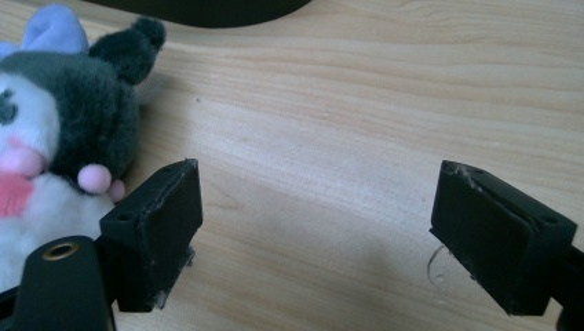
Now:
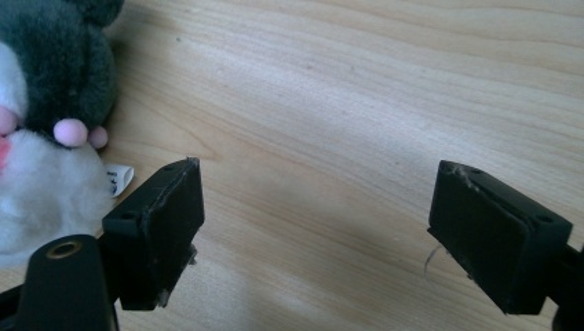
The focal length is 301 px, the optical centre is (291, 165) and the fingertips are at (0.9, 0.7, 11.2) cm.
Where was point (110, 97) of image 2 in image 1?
[134, 148]
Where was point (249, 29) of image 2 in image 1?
[264, 89]
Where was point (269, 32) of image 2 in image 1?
[282, 90]
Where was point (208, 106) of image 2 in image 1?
[227, 157]
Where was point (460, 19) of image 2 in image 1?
[452, 73]
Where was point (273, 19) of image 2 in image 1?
[285, 80]
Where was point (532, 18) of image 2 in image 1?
[512, 70]
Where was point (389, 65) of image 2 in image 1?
[397, 112]
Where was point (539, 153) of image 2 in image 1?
[556, 182]
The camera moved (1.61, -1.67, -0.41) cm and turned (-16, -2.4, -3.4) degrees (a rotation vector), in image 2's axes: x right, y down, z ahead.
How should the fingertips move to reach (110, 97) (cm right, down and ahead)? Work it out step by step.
Match in image 1: (134, 148)
Lens distortion: small
Corrected for the turn = (134, 148) rotated by (16, 2.4, 3.4) degrees = (145, 52)
Parallax in y = 52 - 97 = -45 px
Pixels from centre = 52 - 165 = -113 px
Depth = (focal length · move down - pixels from centre · move ahead) / parallax = (301 · (-1.67) - (-113) · (-0.41)) / (-45) = (-502.67 - 46.33) / (-45) = -549 / (-45) = 12.2 cm
Right of the camera = (x - centre x) · depth / focal length = (110 - 291) · 12.2 / 301 = -7.3 cm
Down from the camera = (y - centre y) · depth / focal length = (97 - 165) · 12.2 / 301 = -2.8 cm
From the fingertips = (right, down, depth) - fingertips = (-7.3, -2.8, 12.2) - (0.9, 0.7, 11.2) = (-8.2, -3.5, 1.0) cm
Between the fingers? no
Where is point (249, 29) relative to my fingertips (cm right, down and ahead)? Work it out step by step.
Match in image 1: (264, 89)
Lens distortion: small
Corrected for the turn = (264, 89) rotated by (16, 2.4, 3.4) degrees = (282, -11)
Parallax in y = -11 - 29 = -40 px
Pixels from centre = -11 - 165 = -176 px
Depth = (focal length · move down - pixels from centre · move ahead) / parallax = (301 · (-1.67) - (-176) · (-0.41)) / (-40) = (-502.67 - 72.16) / (-40) = -574.83 / (-40) = 14.4 cm
Right of the camera = (x - centre x) · depth / focal length = (249 - 291) · 14.4 / 301 = -2.0 cm
Down from the camera = (y - centre y) · depth / focal length = (29 - 165) · 14.4 / 301 = -6.5 cm
From the fingertips = (right, down, depth) - fingertips = (-2.0, -6.5, 14.4) - (0.9, 0.7, 11.2) = (-2.9, -7.2, 3.2) cm
Between the fingers? no
